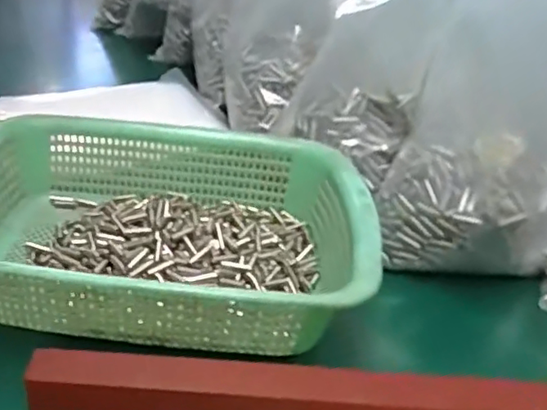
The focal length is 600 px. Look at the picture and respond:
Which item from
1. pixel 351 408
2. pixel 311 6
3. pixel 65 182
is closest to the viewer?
pixel 351 408

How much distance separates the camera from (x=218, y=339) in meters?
0.379

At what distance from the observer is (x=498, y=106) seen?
510mm

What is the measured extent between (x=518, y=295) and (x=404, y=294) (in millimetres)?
84

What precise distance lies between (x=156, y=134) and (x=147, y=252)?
0.135 metres

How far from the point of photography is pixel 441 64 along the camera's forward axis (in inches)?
19.67

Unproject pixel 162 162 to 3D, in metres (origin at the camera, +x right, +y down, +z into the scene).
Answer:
(-0.098, -0.036, 0.526)

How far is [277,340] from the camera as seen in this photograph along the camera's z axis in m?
0.382

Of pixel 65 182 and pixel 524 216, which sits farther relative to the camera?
pixel 65 182

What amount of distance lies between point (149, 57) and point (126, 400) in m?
0.684

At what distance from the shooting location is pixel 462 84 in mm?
499

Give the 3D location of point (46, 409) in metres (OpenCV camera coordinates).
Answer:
(-0.132, 0.119, 0.324)

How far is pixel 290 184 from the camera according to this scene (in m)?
0.534

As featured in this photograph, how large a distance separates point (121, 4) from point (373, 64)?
1.929 feet

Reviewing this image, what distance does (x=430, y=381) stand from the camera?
0.349 metres

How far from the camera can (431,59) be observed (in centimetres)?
50.9

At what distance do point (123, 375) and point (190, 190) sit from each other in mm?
243

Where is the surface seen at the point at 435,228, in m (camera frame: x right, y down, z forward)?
(0.116, 0.020, 0.475)

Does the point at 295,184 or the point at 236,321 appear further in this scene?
the point at 295,184

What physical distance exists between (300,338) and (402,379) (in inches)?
2.96

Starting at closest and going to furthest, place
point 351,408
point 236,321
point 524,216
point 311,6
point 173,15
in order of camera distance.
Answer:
point 351,408 → point 236,321 → point 524,216 → point 311,6 → point 173,15

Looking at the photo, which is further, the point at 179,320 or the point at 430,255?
the point at 430,255

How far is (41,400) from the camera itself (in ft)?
1.046
